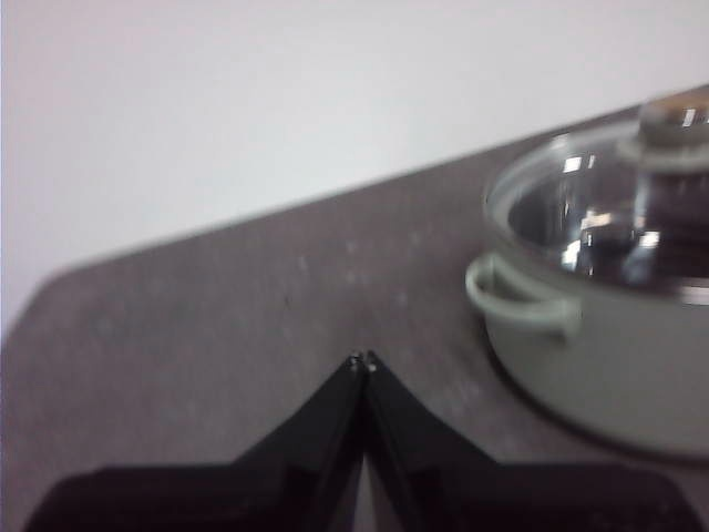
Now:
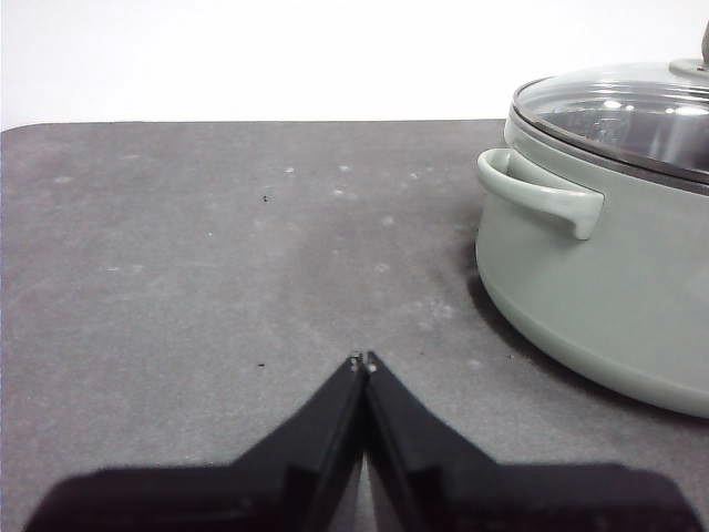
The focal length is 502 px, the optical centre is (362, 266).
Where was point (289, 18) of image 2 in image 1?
[269, 115]
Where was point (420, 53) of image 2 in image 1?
[395, 112]
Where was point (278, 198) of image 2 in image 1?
[298, 298]
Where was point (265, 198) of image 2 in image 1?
[286, 301]
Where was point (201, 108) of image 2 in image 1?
[208, 213]
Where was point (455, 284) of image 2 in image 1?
[476, 357]
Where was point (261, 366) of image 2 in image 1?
hidden
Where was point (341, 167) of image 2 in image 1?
[348, 247]
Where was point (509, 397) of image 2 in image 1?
hidden
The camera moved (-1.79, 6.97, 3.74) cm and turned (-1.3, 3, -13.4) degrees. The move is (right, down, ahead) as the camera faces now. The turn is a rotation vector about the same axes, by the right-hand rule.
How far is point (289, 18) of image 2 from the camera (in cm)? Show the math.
Same point in image 1: (269, 115)
Lens distortion: small
Without the rotation = (269, 115) rotated by (1.3, -3, 13.4) degrees = (281, 80)
Disparity in y = 80 - 18 = 62 px
Pixels from centre = 80 - 266 = -186 px
Depth = (focal length * move down - pixels from centre * move ahead) / disparity = (502 * 6.97 - (-186) * 3.74) / 62 = (3498.94 - (-695.64)) / 62 = 4194.58 / 62 = 67.7 cm
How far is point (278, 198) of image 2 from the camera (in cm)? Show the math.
Same point in image 1: (298, 298)
Lens distortion: small
Without the rotation = (298, 298) rotated by (1.3, -3, 13.4) degrees = (267, 268)
Disparity in y = 268 - 198 = 70 px
Pixels from centre = 268 - 266 = 2 px
Depth = (focal length * move down - pixels from centre * move ahead) / disparity = (502 * 6.97 - 2 * 3.74) / 70 = (3498.94 - 7.48) / 70 = 3491.46 / 70 = 49.9 cm
